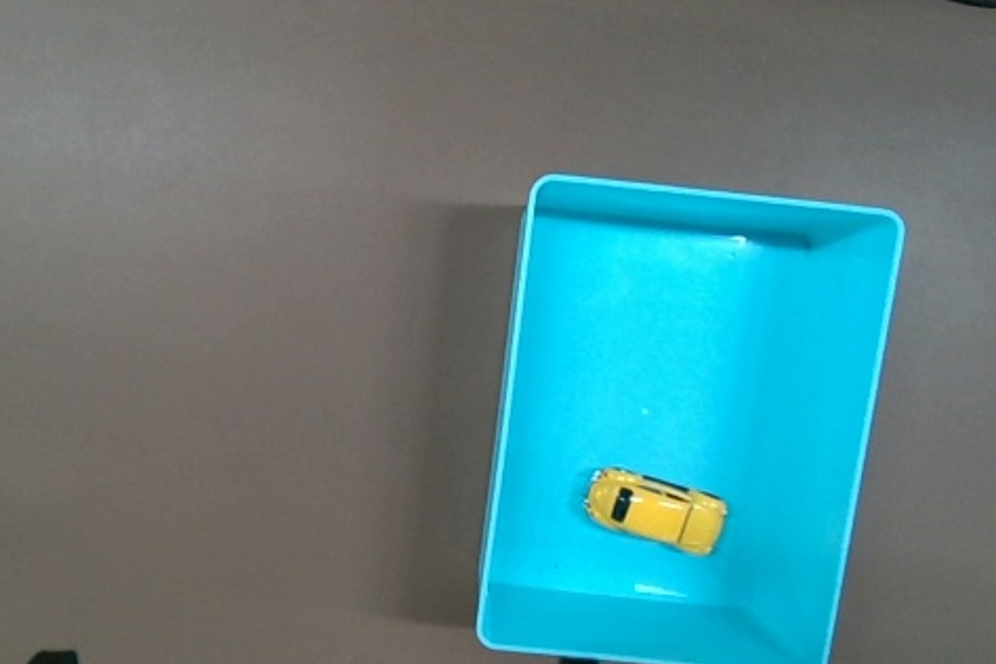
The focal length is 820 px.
**Question:** Before the grasp: does the yellow beetle car fit within a 10 cm grip aperture?
**Answer:** yes

**Question:** Estimate the physical length of the yellow beetle car from the picture. I need it in cm. Digits only.
**Answer:** 10.1

**Question:** Could you estimate how far the yellow beetle car is from the camera, in cm? Digits only.
**Answer:** 61.2

